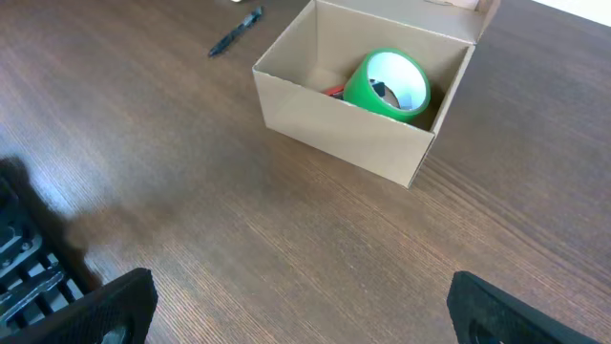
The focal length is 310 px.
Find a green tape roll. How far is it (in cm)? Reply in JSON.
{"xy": [389, 67], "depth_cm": 36.5}
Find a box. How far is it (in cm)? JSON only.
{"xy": [340, 28], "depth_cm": 39.9}
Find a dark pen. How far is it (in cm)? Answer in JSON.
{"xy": [253, 17], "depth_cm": 51.6}
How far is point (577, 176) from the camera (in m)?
0.351
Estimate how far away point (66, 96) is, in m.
0.447
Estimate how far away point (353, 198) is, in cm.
34.9
